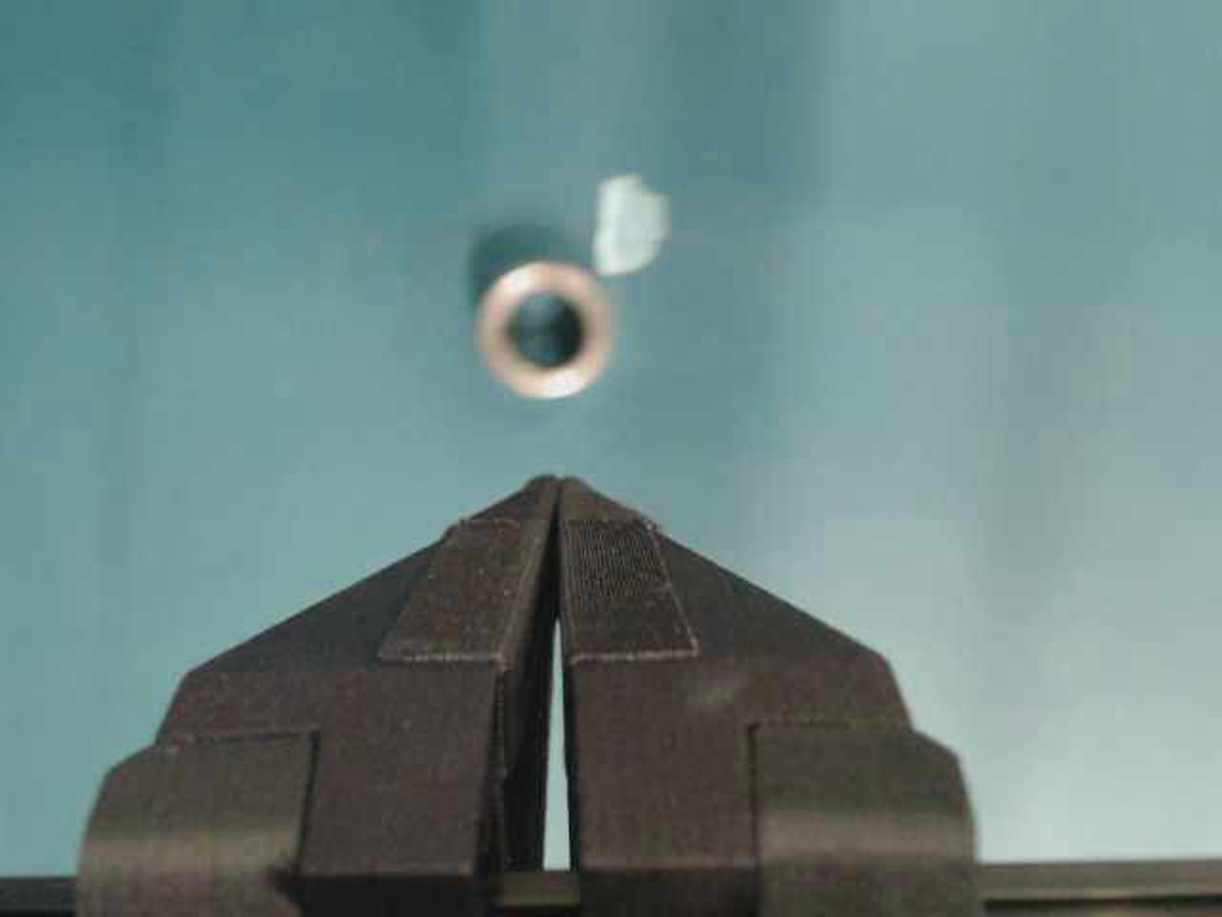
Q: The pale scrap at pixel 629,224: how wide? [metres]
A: 0.013 metres.
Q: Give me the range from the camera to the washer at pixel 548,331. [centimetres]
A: 22.5 centimetres.
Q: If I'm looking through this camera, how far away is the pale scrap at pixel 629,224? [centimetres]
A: 21.9 centimetres.
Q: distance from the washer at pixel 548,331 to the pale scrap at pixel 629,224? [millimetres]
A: 24 millimetres.
